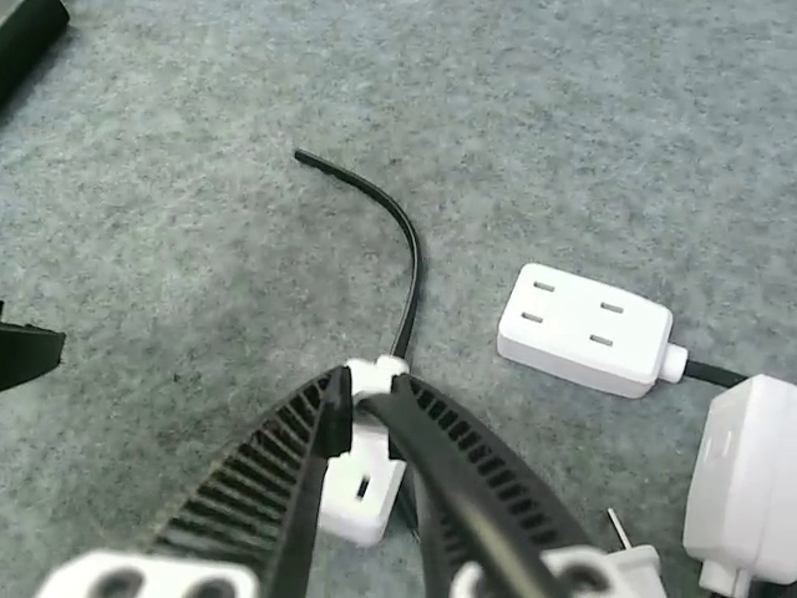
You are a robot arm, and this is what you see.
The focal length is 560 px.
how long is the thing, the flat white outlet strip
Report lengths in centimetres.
5.7cm
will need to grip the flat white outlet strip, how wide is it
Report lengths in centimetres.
3.2cm
